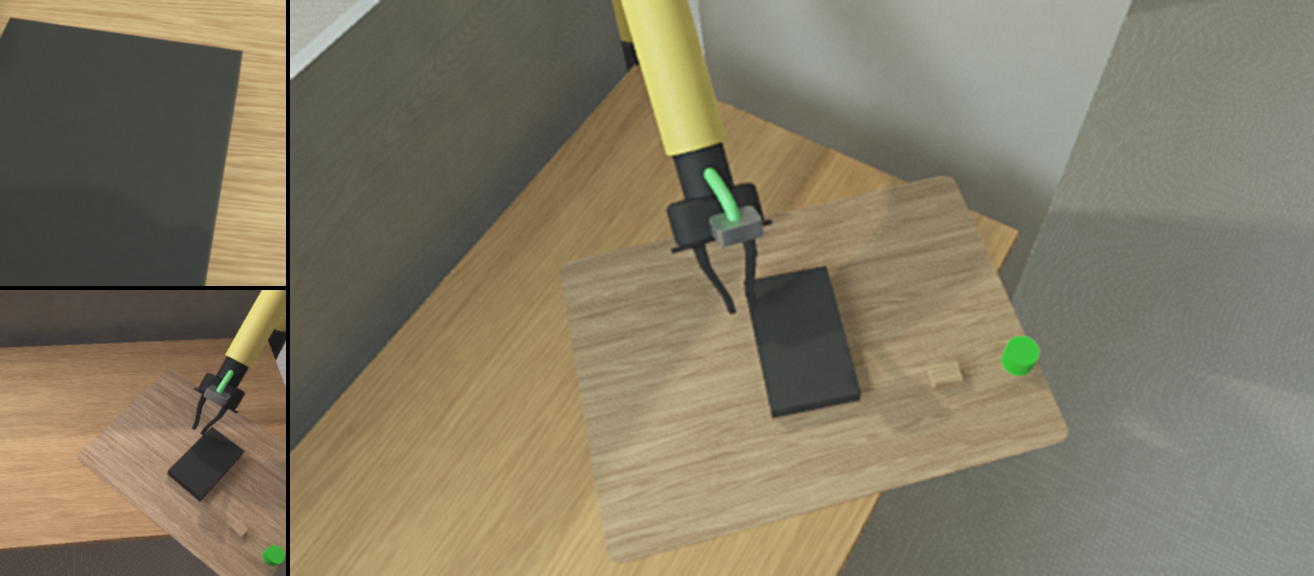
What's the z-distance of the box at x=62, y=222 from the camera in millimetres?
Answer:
Approximately 179 millimeters
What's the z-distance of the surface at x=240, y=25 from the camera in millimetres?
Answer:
Approximately 259 millimeters
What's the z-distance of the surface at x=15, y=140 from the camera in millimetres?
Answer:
Approximately 201 millimeters
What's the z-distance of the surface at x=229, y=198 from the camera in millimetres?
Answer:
Approximately 204 millimeters
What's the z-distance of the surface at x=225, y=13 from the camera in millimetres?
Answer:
Approximately 264 millimeters
